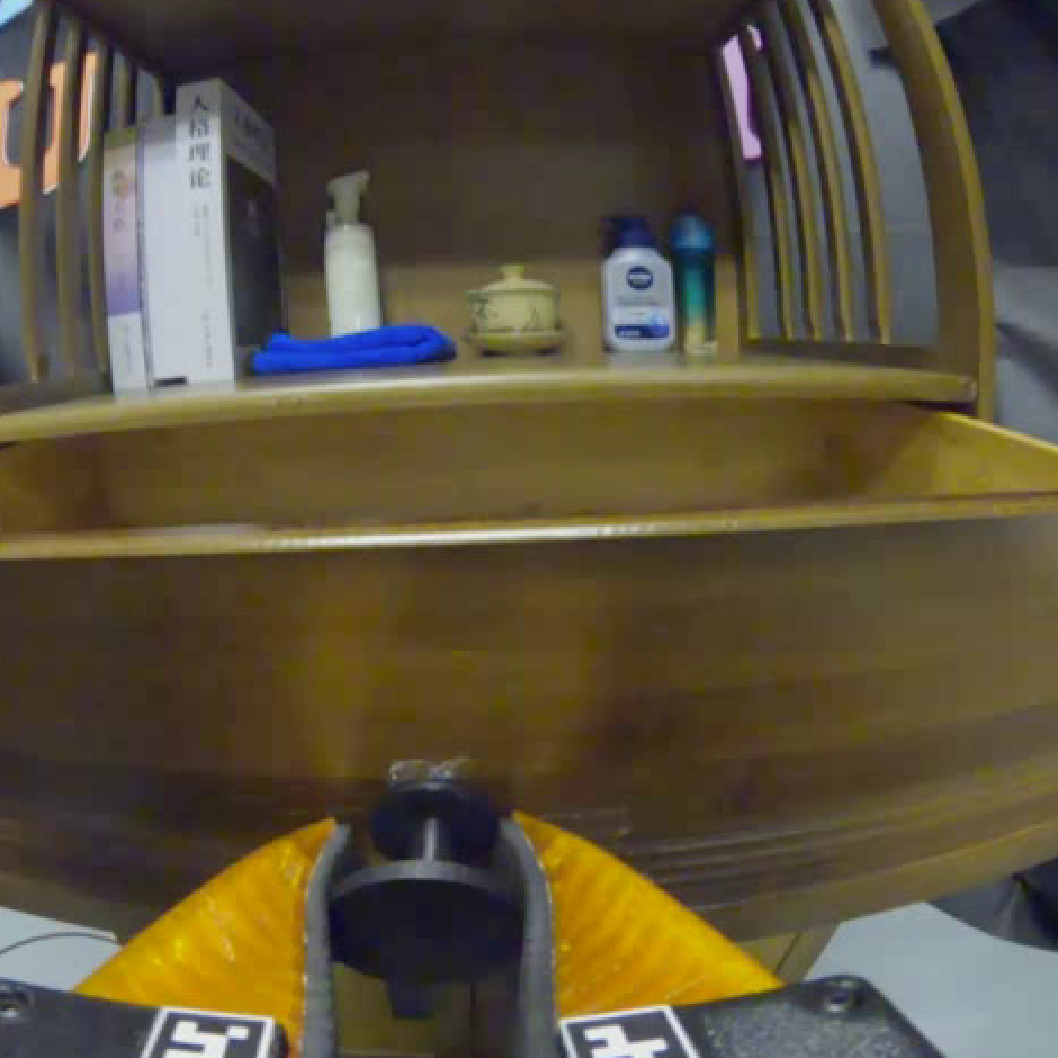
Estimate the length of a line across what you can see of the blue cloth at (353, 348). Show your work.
Real size ≈ 13.6 cm
Edges: (254, 356), (449, 341)
Size in pixels = √((449 − 254)² + (356 − 341)²) = 196 px
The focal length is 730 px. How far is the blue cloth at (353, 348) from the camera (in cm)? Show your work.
Depth = focal length × real size / size in pixels = 730 × 13.6 / 196 = 50.7 cm
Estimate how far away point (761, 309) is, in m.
0.542
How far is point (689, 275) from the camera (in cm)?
56.0
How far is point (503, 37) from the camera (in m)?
0.495
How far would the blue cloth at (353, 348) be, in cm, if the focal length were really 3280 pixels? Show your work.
Depth = focal length × real size / size in pixels = 3280 × 13.6 / 196 = 227.6 cm
